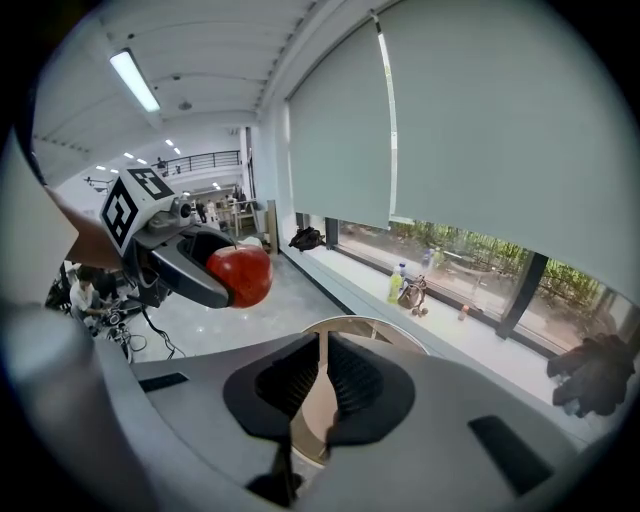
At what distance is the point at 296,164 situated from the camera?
210.8 cm

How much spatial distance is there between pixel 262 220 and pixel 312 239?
2185 mm

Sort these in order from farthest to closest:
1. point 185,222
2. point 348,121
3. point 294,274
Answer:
point 294,274 > point 348,121 > point 185,222

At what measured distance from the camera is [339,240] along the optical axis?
2.03 metres

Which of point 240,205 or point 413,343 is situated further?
point 240,205

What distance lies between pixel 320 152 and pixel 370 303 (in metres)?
1.70

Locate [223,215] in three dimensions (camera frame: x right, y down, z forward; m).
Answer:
(-3.338, -1.425, 4.472)

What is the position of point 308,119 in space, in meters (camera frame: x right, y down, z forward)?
(-0.180, -1.809, 1.560)

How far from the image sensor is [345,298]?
1459 mm

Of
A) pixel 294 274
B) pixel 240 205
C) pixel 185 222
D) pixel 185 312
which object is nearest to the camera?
pixel 185 222

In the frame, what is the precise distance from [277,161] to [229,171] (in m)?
7.02

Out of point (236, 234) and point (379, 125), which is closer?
point (379, 125)

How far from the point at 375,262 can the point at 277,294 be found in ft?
4.17

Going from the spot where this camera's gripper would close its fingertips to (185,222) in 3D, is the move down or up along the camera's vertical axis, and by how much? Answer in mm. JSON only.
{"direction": "up", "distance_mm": 101}

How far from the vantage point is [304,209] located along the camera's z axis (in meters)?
2.25

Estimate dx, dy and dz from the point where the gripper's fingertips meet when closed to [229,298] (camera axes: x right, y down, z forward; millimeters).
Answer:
(-84, -13, 25)

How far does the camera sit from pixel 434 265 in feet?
3.42

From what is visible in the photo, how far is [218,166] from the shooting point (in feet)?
21.15

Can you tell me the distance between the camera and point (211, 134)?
219.05 inches

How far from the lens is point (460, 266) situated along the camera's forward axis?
86.4 centimetres

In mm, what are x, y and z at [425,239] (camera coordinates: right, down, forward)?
(831, -146, 1071)

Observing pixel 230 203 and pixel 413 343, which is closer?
pixel 413 343

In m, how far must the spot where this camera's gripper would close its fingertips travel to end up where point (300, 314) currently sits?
1.56

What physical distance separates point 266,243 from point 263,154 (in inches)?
80.96

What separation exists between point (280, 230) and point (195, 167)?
7882 mm

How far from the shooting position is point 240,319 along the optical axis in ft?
4.79

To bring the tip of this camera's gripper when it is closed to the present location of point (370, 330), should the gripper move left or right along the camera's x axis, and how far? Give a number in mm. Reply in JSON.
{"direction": "right", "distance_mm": 269}
